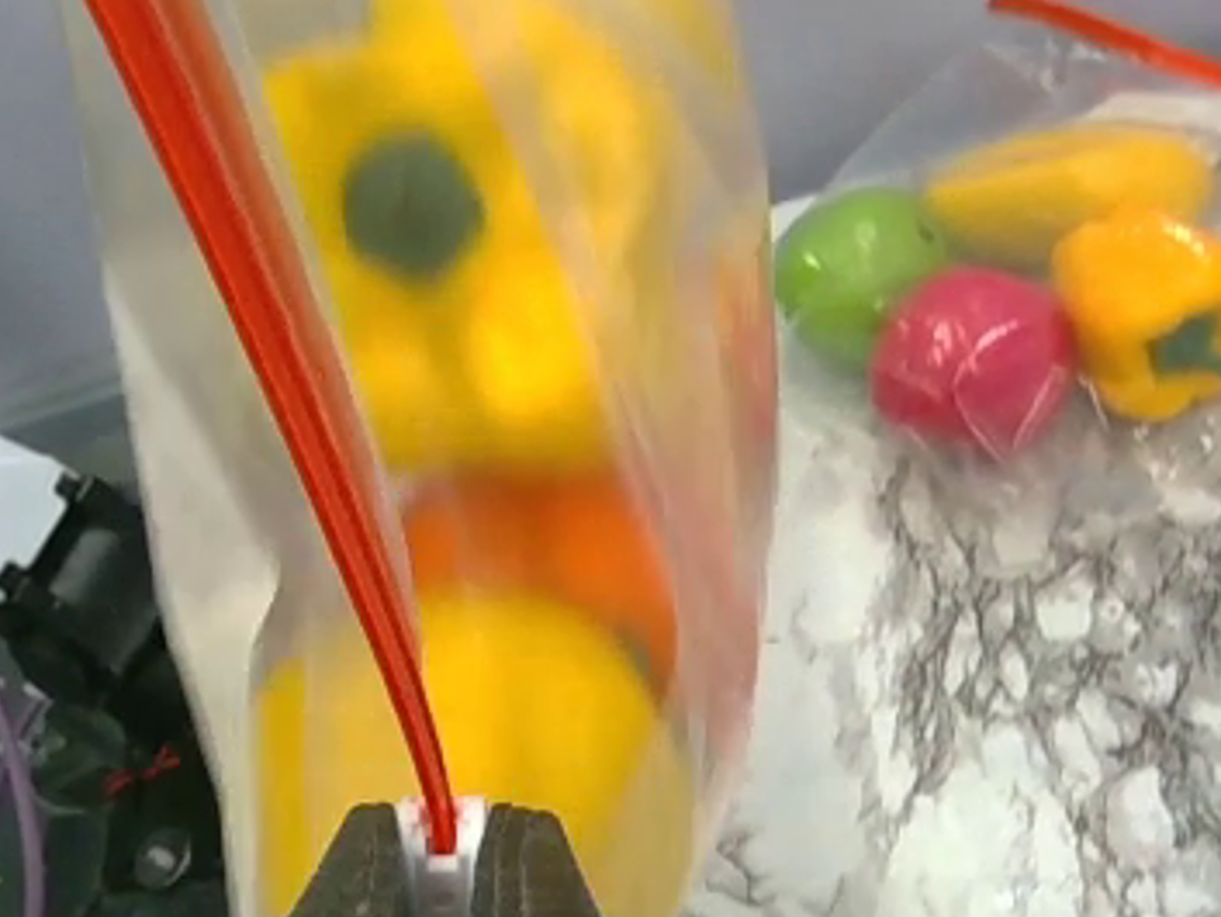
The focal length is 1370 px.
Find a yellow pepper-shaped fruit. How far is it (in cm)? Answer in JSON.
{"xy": [1160, 295], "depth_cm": 52.6}
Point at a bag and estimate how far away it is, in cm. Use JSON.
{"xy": [1070, 261], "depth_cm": 55.8}
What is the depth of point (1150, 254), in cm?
53.4
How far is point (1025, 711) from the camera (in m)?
0.527
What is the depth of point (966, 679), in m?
0.544
